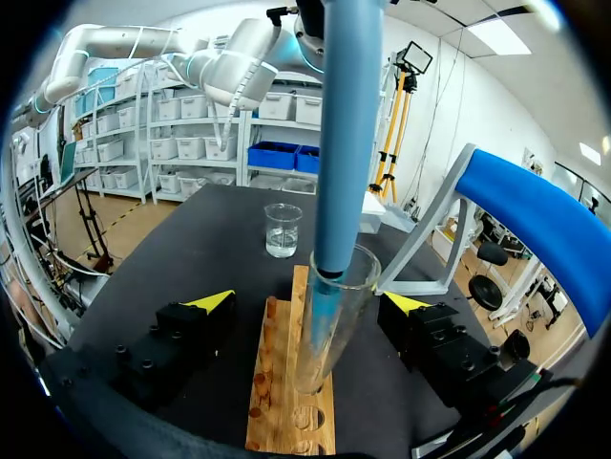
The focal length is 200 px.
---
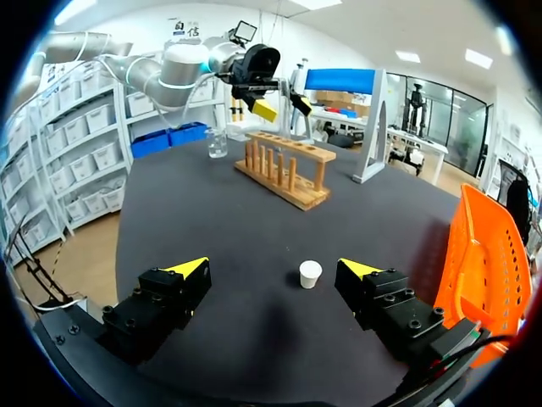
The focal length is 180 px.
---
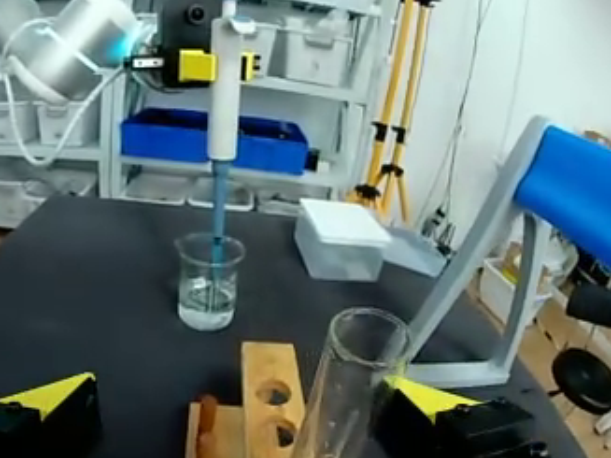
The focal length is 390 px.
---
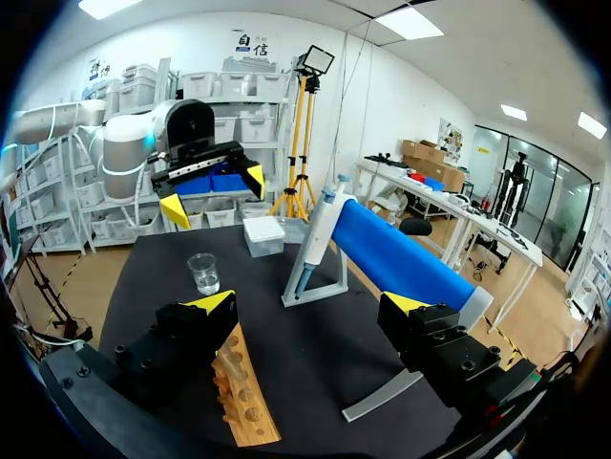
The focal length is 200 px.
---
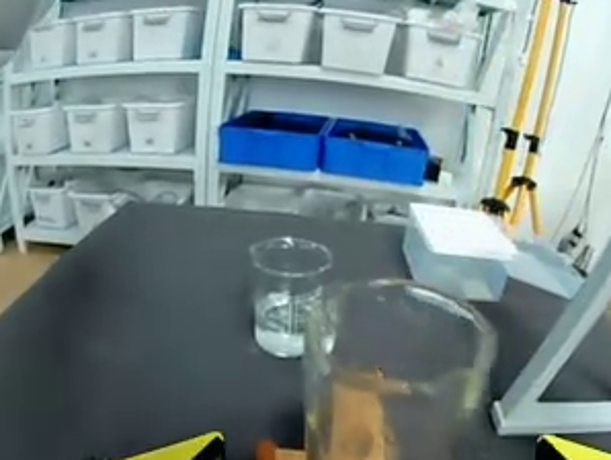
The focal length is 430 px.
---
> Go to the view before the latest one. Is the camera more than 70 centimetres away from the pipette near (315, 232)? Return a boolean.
False
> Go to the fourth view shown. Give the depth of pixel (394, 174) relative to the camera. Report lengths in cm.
Roughly 199.4 centimetres from the viewpoint.
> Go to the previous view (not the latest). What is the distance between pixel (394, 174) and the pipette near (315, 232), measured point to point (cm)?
199.7 centimetres or so.
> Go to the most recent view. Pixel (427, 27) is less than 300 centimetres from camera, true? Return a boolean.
True
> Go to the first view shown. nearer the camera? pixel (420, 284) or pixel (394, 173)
I'd say pixel (420, 284).
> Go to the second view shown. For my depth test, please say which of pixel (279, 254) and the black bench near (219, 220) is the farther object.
The black bench near (219, 220) is deeper.
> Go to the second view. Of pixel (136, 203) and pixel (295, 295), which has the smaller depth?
Pixel (295, 295), it seems.
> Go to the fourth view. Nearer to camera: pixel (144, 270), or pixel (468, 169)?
Pixel (144, 270), it seems.
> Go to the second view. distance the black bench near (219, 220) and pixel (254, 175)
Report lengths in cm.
Approximately 14.6 centimetres.
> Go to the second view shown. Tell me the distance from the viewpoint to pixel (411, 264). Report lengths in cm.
17.4 centimetres from the camera.
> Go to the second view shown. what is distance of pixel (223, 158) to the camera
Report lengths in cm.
The depth is 51.2 centimetres.
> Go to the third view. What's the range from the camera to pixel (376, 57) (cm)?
163.5 centimetres, roughly.
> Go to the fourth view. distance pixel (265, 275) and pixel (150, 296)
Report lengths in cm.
Around 32.3 centimetres.
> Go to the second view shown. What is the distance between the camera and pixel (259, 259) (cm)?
Its depth is about 20.4 centimetres.
